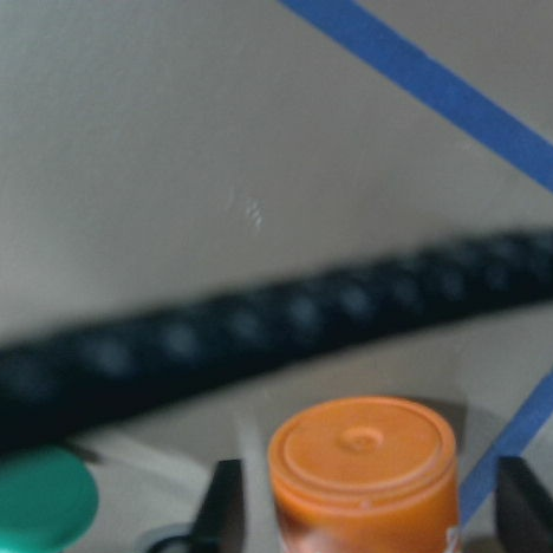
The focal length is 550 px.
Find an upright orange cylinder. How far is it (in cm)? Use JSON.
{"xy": [364, 473], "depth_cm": 13.0}
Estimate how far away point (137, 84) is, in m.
0.135
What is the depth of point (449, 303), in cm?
15.5
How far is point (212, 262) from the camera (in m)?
0.148
